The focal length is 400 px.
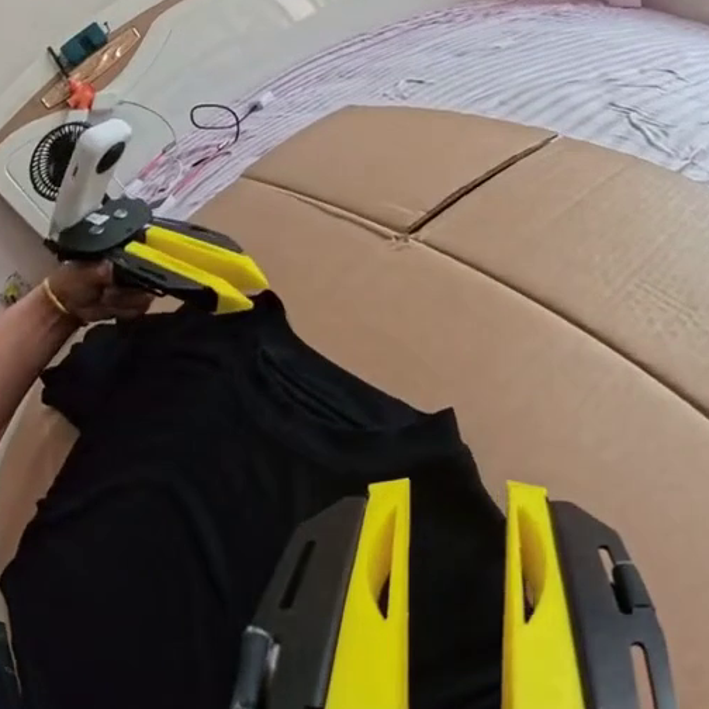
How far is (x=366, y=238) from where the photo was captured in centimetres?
39.7

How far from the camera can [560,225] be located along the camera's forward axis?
0.31 m

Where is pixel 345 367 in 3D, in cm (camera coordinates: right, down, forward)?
(-0.7, 1.0, 30.3)

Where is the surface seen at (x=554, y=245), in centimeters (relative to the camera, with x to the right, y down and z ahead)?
(15.5, -9.8, 30.0)

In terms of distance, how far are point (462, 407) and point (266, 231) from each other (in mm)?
366

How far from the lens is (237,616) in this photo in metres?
0.21

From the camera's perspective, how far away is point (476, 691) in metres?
0.13

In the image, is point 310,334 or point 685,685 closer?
point 685,685

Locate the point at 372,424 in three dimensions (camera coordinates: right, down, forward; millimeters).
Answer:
(11, 44, 253)

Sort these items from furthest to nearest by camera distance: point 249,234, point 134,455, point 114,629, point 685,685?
point 249,234
point 134,455
point 114,629
point 685,685

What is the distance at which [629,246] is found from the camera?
0.27 m

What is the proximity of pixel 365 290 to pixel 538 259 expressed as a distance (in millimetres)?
144

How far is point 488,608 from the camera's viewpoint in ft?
0.52

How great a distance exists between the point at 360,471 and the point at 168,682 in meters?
0.21

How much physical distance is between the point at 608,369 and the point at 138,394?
0.42m

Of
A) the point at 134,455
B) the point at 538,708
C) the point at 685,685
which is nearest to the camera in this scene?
the point at 538,708

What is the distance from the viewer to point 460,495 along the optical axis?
19.7cm

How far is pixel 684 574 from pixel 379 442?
19.4 cm

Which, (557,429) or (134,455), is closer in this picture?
(557,429)

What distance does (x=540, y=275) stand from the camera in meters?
0.29

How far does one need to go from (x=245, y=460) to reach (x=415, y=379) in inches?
5.30

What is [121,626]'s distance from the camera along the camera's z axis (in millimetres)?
249

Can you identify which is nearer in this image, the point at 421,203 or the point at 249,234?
the point at 421,203
